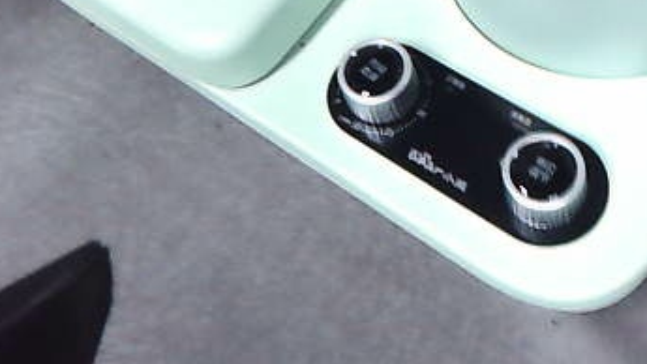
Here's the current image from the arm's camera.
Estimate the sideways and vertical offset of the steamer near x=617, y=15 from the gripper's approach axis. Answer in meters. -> right by 0.074 / down by 0.026
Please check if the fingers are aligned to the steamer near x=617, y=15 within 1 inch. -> No
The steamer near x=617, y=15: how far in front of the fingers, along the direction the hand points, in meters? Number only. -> 0.201
